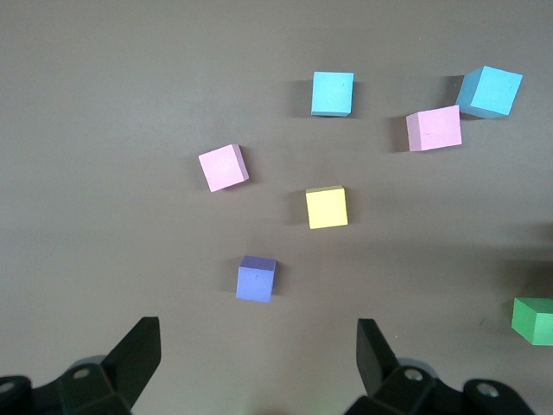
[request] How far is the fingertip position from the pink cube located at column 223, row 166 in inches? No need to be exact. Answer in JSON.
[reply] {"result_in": 16}
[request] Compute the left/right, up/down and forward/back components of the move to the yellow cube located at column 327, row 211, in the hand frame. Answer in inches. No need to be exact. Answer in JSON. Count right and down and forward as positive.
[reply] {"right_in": 3, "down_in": -1, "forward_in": 15}
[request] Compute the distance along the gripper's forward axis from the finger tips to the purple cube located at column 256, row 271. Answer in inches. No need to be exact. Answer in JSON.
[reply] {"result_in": 16}
